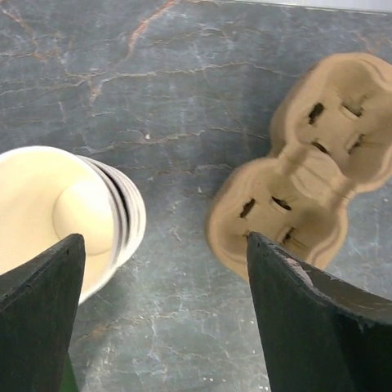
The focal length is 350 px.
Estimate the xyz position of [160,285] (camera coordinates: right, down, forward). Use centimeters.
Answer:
(-3.9, 9.7, 38.1)

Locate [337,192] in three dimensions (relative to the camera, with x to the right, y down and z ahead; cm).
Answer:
(12.0, -0.3, 31.0)

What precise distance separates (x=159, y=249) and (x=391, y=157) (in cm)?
23.3

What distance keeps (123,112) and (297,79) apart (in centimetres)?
18.8

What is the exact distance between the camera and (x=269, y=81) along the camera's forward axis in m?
0.383

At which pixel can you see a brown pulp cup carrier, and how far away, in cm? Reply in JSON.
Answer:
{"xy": [323, 156], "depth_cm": 30.4}

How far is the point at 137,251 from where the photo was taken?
37.9 cm

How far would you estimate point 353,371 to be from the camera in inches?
2.66

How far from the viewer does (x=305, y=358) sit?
90 millimetres

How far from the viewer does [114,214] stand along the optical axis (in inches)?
7.46

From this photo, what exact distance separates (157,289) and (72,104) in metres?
0.221

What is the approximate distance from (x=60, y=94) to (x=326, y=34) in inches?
11.50

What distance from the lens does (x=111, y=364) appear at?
1.245 ft

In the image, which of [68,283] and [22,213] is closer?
[68,283]

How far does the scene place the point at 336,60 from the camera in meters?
0.300

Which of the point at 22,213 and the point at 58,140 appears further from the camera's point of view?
the point at 58,140

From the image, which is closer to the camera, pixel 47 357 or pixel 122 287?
pixel 47 357

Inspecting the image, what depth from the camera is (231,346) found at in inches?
15.21
